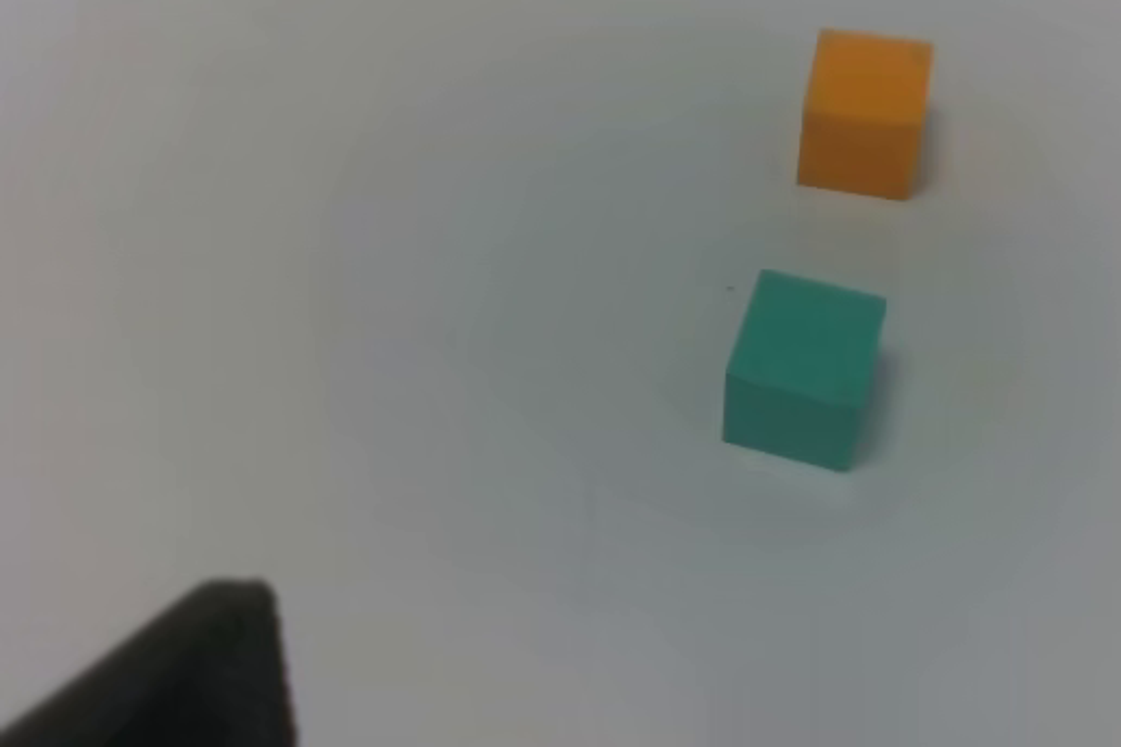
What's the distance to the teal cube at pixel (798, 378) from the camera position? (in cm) about 37.8 cm
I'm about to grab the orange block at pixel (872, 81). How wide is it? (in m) about 0.041 m
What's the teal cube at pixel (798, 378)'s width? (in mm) about 42 mm
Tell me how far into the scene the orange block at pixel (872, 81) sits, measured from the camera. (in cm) about 45.0 cm
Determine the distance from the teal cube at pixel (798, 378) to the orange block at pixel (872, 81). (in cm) about 12.6 cm
